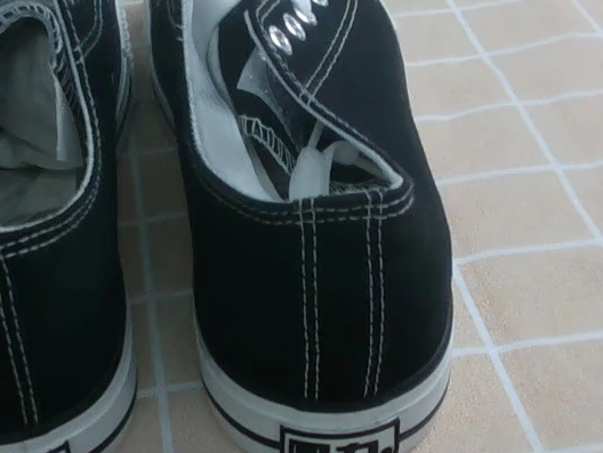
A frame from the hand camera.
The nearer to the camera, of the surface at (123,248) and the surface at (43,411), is the surface at (43,411).
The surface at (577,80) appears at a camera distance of 16.7 inches.
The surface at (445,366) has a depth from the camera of 11.2 inches.
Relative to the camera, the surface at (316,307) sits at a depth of 9.8 inches.
